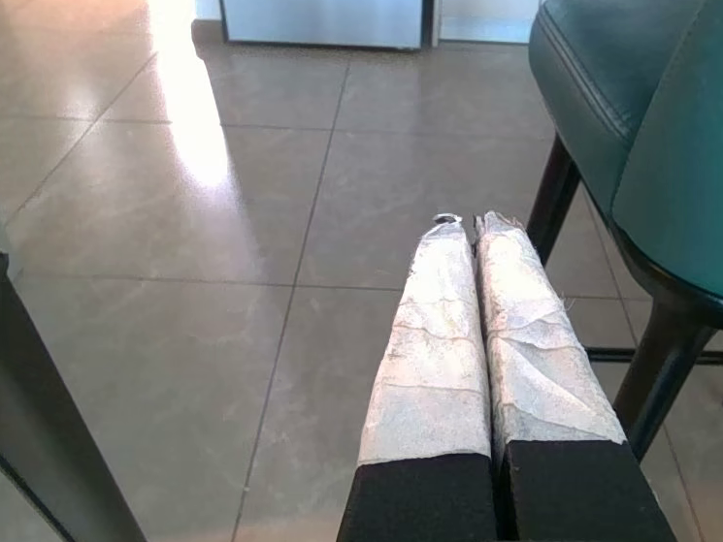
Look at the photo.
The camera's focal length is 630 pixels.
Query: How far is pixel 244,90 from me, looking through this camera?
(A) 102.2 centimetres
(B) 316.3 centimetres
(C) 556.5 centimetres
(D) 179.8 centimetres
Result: (D)
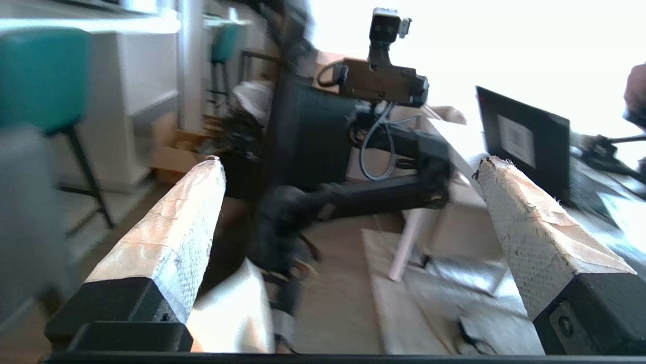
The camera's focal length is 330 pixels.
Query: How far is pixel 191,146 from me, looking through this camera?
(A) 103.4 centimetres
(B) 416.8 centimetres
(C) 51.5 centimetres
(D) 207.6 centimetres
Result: (D)
